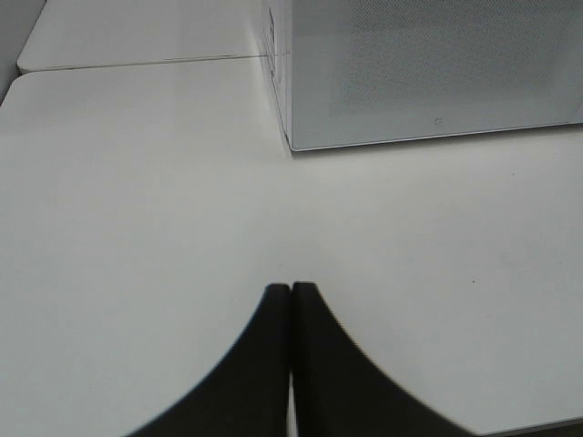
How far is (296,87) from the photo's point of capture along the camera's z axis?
45.7cm

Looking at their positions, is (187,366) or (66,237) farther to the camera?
(66,237)

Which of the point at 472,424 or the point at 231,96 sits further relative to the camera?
the point at 231,96

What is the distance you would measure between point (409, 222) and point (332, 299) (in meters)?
0.122

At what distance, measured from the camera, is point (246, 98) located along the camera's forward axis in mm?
607

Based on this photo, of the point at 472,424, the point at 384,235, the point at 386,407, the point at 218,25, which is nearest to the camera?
the point at 386,407

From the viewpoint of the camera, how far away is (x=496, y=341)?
1.239 feet

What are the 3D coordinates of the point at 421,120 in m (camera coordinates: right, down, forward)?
(0.150, -0.089, 0.514)

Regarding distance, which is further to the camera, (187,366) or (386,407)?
(187,366)

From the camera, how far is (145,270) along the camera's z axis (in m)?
0.425

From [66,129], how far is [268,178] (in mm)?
267

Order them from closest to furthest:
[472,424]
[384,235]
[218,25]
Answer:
[472,424] < [384,235] < [218,25]

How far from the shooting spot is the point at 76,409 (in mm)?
343

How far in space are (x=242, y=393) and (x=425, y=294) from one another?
1.202 ft

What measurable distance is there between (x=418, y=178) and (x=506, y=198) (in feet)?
0.304

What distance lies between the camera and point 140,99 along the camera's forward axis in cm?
60.6

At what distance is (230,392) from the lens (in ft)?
0.229

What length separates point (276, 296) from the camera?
0.359 ft

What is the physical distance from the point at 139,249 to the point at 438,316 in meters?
0.285

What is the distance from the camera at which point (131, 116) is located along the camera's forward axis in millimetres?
581

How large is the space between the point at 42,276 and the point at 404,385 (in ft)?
1.099

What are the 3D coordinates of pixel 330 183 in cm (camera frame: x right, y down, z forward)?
(4.5, -1.7, 50.0)

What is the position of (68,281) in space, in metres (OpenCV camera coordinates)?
(-0.204, 0.077, 0.418)
